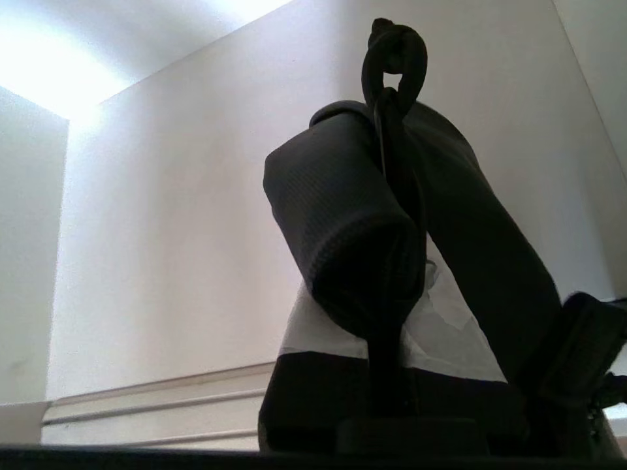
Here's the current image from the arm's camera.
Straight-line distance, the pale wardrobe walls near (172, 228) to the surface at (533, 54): 50.2 centimeters.
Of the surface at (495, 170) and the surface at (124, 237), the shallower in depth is the surface at (495, 170).
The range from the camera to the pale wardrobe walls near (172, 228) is 62.2 centimeters.
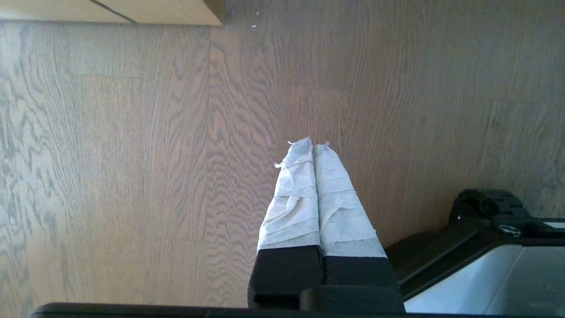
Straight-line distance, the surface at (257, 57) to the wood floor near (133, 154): 31.6 centimeters.
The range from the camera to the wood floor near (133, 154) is 58.1 centimeters.
